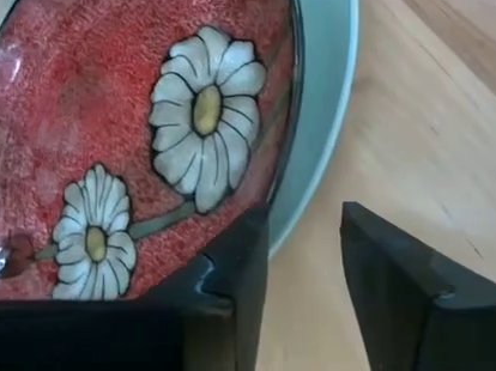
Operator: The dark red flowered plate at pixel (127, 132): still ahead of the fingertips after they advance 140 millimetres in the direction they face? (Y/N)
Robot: N
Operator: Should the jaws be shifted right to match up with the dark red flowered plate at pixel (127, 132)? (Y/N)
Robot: N
